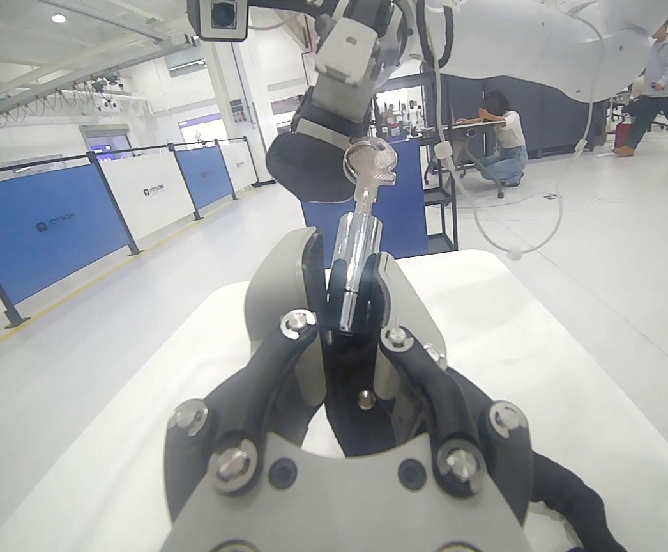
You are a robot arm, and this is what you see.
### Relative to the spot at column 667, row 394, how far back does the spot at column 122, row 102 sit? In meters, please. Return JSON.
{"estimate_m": 4.68}

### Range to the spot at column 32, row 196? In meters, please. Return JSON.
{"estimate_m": 2.32}

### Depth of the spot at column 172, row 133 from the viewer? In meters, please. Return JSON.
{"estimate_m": 5.83}

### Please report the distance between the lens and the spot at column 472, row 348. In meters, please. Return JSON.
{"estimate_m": 0.36}

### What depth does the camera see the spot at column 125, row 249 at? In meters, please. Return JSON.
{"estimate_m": 3.29}

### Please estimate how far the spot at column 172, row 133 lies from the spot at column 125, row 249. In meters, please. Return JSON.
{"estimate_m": 3.65}

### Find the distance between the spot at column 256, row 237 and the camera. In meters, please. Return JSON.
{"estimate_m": 3.09}

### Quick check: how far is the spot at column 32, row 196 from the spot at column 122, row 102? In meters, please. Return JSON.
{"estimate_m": 4.41}

